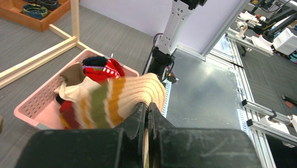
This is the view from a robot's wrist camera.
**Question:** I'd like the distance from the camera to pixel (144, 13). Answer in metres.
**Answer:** 0.821 metres.

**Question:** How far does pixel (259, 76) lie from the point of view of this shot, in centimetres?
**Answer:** 283.6 centimetres.

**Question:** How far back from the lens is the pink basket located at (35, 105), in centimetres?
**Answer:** 39.1 centimetres.

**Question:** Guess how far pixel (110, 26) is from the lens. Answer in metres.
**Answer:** 0.798 metres.

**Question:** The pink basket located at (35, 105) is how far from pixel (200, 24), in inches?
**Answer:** 31.4 inches.

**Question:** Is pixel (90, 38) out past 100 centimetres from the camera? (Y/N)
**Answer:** N.

